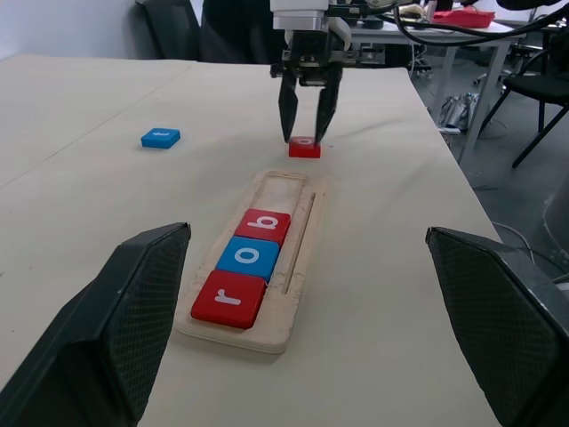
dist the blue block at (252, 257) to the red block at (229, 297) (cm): 3.4
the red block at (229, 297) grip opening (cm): 3.3
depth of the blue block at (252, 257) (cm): 21.3
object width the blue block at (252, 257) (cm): 3.3
